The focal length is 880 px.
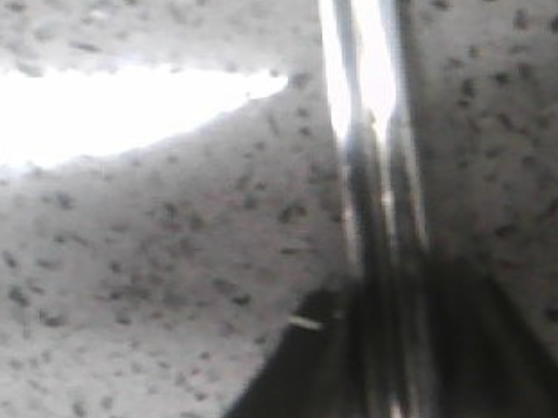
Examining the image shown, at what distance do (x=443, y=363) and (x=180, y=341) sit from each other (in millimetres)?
38

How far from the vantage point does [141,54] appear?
0.385 ft

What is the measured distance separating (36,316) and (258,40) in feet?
0.167

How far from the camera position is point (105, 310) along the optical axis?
5.16 inches

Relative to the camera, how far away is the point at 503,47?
0.111m

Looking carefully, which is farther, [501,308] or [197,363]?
[197,363]

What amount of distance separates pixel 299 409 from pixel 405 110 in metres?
0.045

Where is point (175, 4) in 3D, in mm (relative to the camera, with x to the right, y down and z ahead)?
(-13, -26, 114)

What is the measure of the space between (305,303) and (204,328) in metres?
0.020

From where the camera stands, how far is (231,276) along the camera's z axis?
5.00 inches

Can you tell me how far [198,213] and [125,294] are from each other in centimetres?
1.6

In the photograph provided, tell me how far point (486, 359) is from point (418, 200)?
3.0 cm

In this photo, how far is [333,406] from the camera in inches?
3.74

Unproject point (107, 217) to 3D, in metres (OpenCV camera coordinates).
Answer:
(-0.023, 0.001, 0.126)

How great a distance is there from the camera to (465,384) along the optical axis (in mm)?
103

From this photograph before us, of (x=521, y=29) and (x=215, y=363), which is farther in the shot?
(x=215, y=363)

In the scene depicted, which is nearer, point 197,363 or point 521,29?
point 521,29

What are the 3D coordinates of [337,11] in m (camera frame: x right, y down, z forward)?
(0.007, -0.025, 0.112)

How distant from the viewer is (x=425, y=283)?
0.124 m

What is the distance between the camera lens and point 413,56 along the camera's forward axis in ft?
0.371

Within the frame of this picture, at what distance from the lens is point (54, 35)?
118mm
